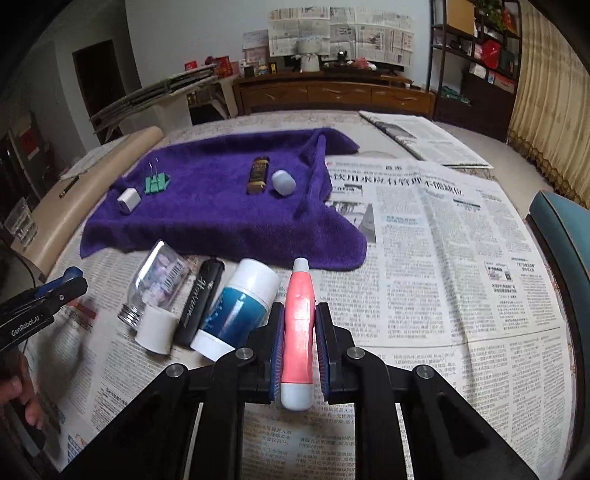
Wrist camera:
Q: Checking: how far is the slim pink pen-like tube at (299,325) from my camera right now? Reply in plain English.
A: From the lens, the slim pink pen-like tube at (299,325) is about 0.108 m away.
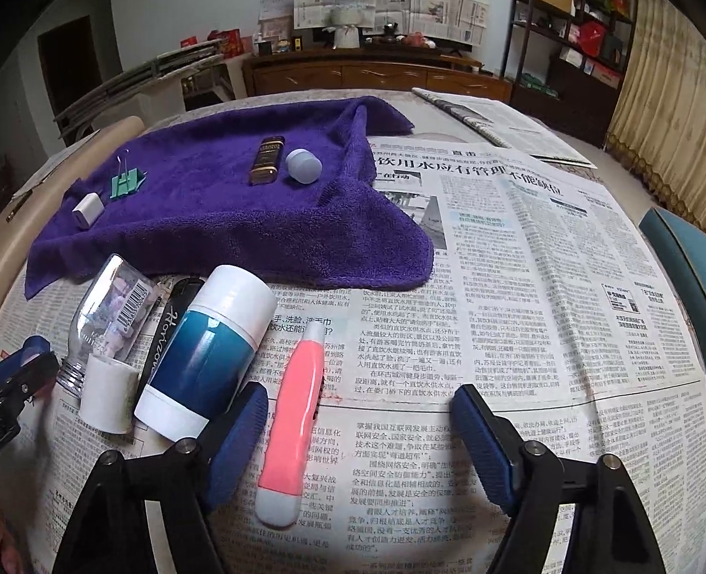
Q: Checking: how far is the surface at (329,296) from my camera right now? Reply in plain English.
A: From the lens, the surface at (329,296) is about 0.151 m away.
